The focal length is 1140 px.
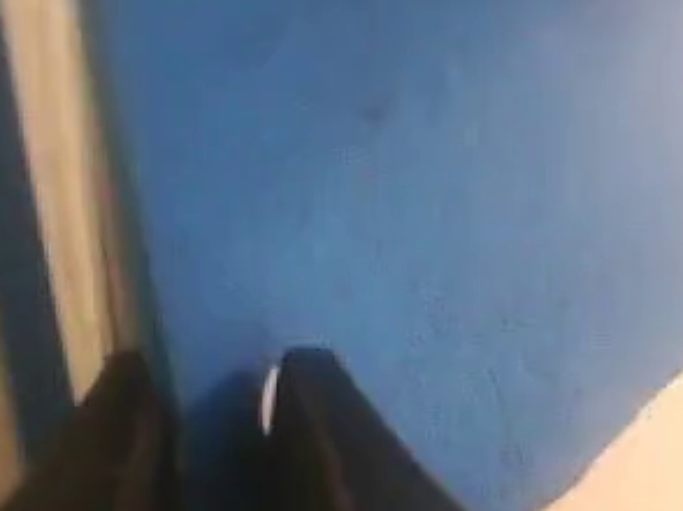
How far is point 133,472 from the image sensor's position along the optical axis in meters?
0.09

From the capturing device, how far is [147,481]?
0.09 m

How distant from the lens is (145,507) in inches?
3.39

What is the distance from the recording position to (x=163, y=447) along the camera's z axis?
96 millimetres

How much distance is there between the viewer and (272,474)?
0.09 meters
